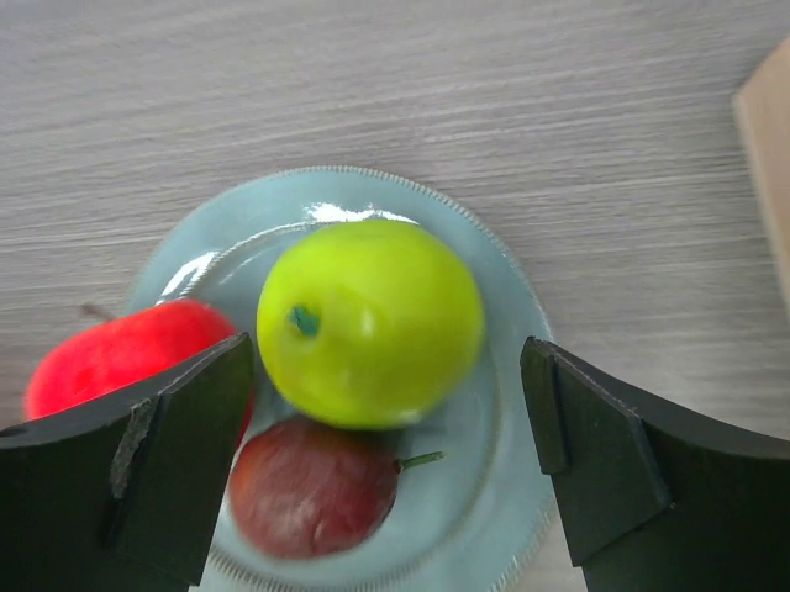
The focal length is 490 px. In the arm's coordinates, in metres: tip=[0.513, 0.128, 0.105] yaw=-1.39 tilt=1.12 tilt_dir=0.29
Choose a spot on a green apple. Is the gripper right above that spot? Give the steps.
Green apple: pixel (370, 321)
Where the gripper would land: (387, 353)
Gap right in the image ~ -0.004 m
Gap up in the image ~ 0.010 m
Image right, in the arm's axes = (cos(yaw), sin(yaw)) = (cos(-1.39), sin(-1.39)) = (0.180, -0.984)
Image up, in the arm's axes = (-sin(yaw), cos(yaw)) = (0.984, 0.180)
Move = gap right * image right + gap up * image up = -0.004 * (0.180, -0.984) + 0.010 * (0.984, 0.180) = (0.009, 0.006) m
Target = tip + move = (0.513, 0.128) + (0.009, 0.006) = (0.522, 0.134) m
Distance to move = sqrt(0.009**2 + 0.006**2) = 0.011 m
Lined up (within 0.02 m)? 0.011 < 0.02, so yes
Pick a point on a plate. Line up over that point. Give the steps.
Plate: pixel (519, 308)
Where the gripper would land: (387, 353)
Gap right in the image ~ 0.042 m
Gap up in the image ~ 0.024 m
Image right, in the arm's axes = (cos(yaw), sin(yaw)) = (cos(-1.39), sin(-1.39)) = (0.180, -0.984)
Image up, in the arm's axes = (-sin(yaw), cos(yaw)) = (0.984, 0.180)
Move = gap right * image right + gap up * image up = 0.042 * (0.180, -0.984) + 0.024 * (0.984, 0.180) = (0.031, -0.037) m
Target = tip + move = (0.513, 0.128) + (0.031, -0.037) = (0.544, 0.091) m
Distance to move = sqrt(0.031**2 + (-0.037)**2) = 0.048 m
Lined up already (within 0.02 m)? 0.048 >= 0.02, so no
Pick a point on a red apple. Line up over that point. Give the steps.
Red apple: pixel (117, 352)
Where the gripper would land: (387, 353)
Gap right in the image ~ -0.092 m
Gap up in the image ~ 0.001 m
Image right, in the arm's axes = (cos(yaw), sin(yaw)) = (cos(-1.39), sin(-1.39)) = (0.180, -0.984)
Image up, in the arm's axes = (-sin(yaw), cos(yaw)) = (0.984, 0.180)
Move = gap right * image right + gap up * image up = -0.092 * (0.180, -0.984) + 0.001 * (0.984, 0.180) = (-0.016, 0.091) m
Target = tip + move = (0.513, 0.128) + (-0.016, 0.091) = (0.497, 0.219) m
Distance to move = sqrt((-0.016)**2 + 0.091**2) = 0.092 m
Lined up already (within 0.02 m)? 0.092 >= 0.02, so no
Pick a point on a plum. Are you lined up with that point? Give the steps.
Plum: pixel (315, 487)
Where the gripper would land: (387, 353)
Gap right in the image ~ -0.029 m
Gap up in the image ~ -0.043 m
Image right, in the arm's axes = (cos(yaw), sin(yaw)) = (cos(-1.39), sin(-1.39)) = (0.180, -0.984)
Image up, in the arm's axes = (-sin(yaw), cos(yaw)) = (0.984, 0.180)
Move = gap right * image right + gap up * image up = -0.029 * (0.180, -0.984) + (-0.043) * (0.984, 0.180) = (-0.048, 0.021) m
Target = tip + move = (0.513, 0.128) + (-0.048, 0.021) = (0.465, 0.149) m
Distance to move = sqrt((-0.048)**2 + 0.021**2) = 0.052 m
Lined up (within 0.02 m)? 0.052 >= 0.02, so no
